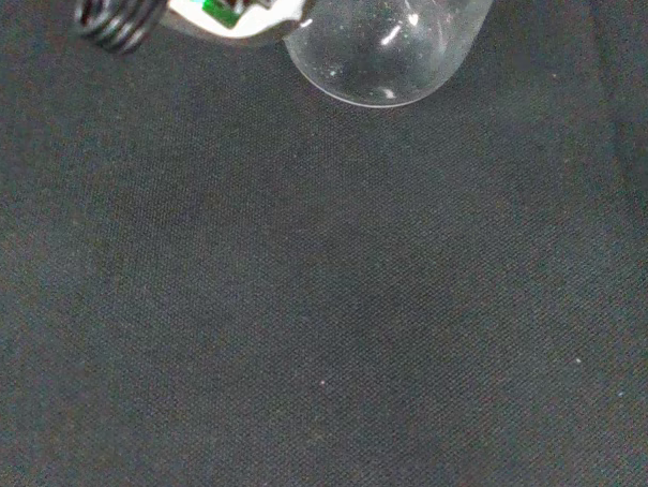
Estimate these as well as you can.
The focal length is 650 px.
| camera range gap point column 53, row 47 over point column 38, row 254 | 2.3 cm |
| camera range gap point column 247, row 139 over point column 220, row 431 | 2.8 cm |
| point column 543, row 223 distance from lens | 15.9 cm |
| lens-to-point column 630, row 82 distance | 17.7 cm |
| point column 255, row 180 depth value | 16.0 cm |
